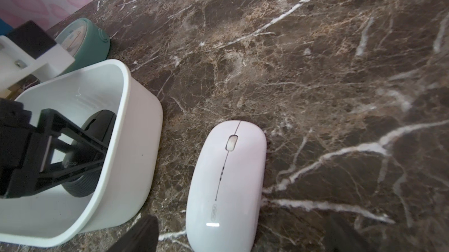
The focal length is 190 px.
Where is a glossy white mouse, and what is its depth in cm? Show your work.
Position in the image: (225, 193)
Edges: (189, 188), (261, 198)
Size in the image = √((261 - 189)² + (198 - 188)²) = 73 px
Actual size ≈ 5.8 cm
Depth = focal length · actual size / size in the image = 190 · 5.8 / 73 = 15.1 cm
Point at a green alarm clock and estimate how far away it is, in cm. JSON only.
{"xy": [84, 39], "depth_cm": 32.0}
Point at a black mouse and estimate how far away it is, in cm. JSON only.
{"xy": [98, 126], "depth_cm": 23.0}
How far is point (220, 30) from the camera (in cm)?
25.8
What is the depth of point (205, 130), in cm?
21.0
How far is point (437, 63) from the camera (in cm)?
15.0
